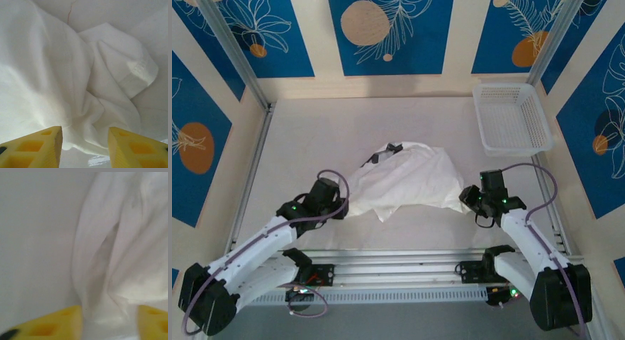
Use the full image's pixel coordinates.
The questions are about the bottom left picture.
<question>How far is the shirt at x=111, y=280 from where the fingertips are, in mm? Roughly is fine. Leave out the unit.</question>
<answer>81</answer>
